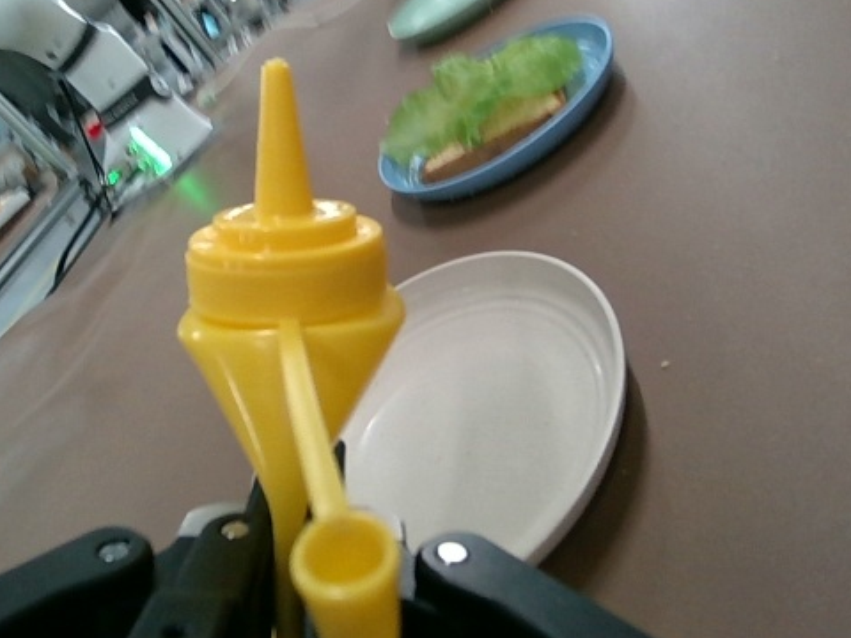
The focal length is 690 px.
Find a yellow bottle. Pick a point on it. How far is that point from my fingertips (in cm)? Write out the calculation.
Where the fingertips would meet: at (308, 481), depth ≈ 16.4 cm
Yellow bottle: at (296, 312), depth ≈ 12.5 cm
Forward = object depth - fingertip depth = 12.5 - 16.4 = -3.9 cm
Right of the fingertips ≈ 0.1 cm
Down from the fingertips ≈ -4.5 cm
Distance = sqrt(forward^2 + right^2 + down^2) = sqrt((-3.9)^2 + 0.1^2 + (-4.5)^2) = 6.0 cm
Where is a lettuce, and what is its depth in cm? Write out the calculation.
Location: (442, 114)
Opposite edges: (383, 153), (557, 36)
Size in the image = sqrt((557 - 383)^2 + (153 - 36)^2) = 210 px
Real size ≈ 15.9 cm
Distance from the camera = focal length * real size / size in the image = 690 * 15.9 / 210 = 52.2 cm
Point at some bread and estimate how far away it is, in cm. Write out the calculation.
Location: (452, 158)
Opposite edges: (421, 176), (564, 105)
Size in the image = sqrt((564 - 421)^2 + (176 - 105)^2) = 160 px
Real size ≈ 11.1 cm
Distance from the camera = focal length * real size / size in the image = 690 * 11.1 / 160 = 47.9 cm
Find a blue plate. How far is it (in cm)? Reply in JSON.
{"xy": [587, 32], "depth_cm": 50.8}
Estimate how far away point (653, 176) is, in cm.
37.6
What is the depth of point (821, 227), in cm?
28.3
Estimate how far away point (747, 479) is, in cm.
22.7
